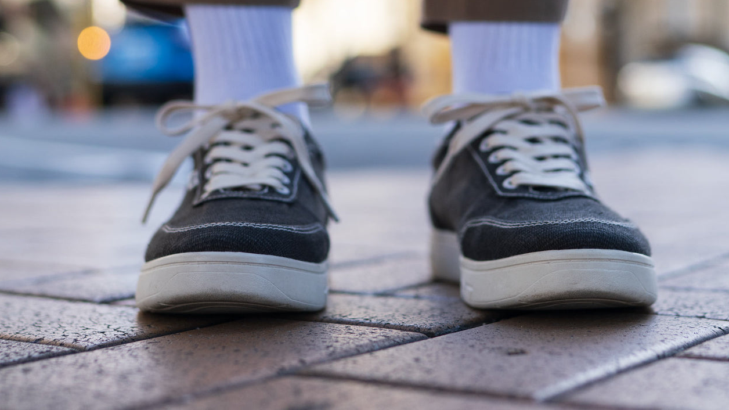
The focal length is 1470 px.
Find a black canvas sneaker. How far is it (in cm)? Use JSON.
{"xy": [529, 208], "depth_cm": 86.4}
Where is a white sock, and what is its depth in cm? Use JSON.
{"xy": [242, 53], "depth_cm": 96.0}
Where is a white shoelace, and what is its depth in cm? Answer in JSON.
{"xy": [243, 143], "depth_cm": 91.3}
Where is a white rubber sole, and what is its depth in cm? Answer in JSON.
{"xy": [548, 277], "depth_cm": 82.0}
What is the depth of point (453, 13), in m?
0.96
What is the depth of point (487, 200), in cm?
89.3
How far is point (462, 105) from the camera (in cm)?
95.3
